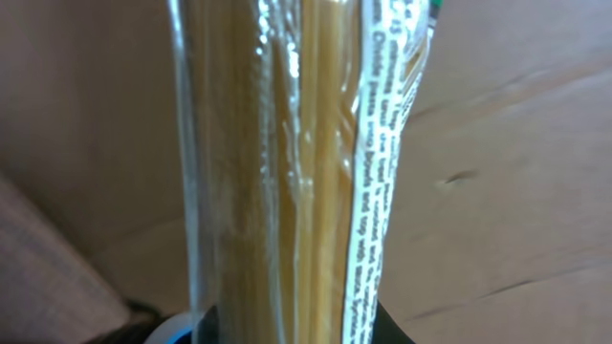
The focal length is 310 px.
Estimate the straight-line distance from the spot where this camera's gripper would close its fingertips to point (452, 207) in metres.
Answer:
0.130

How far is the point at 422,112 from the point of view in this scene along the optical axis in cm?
16.5

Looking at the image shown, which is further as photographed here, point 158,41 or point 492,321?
point 492,321

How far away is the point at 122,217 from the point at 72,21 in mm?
111

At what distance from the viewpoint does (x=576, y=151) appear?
0.563 ft

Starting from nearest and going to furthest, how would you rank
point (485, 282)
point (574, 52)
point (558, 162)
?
point (574, 52)
point (558, 162)
point (485, 282)

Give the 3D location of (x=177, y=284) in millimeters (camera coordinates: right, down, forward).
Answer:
(-87, 79, 213)

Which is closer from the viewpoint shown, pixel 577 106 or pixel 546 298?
pixel 577 106

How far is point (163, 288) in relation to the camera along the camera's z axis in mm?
215

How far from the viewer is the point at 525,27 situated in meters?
0.147

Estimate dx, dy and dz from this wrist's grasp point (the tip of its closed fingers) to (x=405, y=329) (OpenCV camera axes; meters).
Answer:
(0.077, 0.083, 0.134)

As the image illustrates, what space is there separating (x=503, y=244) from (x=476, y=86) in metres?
0.106

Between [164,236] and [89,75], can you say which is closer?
[89,75]

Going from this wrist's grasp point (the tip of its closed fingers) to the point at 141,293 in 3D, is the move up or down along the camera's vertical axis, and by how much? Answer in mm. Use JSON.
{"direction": "down", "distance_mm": 49}

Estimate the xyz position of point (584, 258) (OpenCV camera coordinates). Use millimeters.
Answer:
(184, 57, 201)

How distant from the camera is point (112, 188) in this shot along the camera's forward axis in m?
0.186

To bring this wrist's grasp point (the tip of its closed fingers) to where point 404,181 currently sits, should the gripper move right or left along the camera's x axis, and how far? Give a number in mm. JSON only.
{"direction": "right", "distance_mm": 59}

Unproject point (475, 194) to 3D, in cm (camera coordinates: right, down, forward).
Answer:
(10.3, 1.4, 18.4)

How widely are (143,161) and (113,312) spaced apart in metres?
0.096

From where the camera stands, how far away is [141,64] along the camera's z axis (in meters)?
0.158

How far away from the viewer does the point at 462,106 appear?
0.163 meters

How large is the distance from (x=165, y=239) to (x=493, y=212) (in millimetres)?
207

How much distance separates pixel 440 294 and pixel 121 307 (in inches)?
8.36

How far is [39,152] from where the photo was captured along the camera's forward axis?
0.576 ft

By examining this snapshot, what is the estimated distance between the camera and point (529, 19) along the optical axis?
0.479ft

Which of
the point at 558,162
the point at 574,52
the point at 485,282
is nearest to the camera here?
the point at 574,52

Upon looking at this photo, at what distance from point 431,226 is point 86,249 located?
21.4 centimetres
